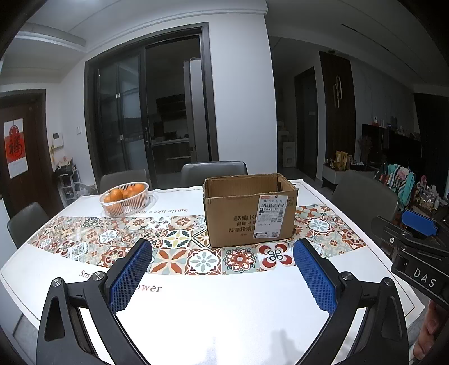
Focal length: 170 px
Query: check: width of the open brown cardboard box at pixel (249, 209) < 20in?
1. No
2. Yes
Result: 2
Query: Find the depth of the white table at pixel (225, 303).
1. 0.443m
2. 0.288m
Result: 2
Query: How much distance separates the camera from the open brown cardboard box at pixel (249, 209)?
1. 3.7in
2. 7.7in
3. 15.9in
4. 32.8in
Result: 3
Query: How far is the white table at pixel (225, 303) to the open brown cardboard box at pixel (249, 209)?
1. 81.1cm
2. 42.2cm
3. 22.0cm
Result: 3
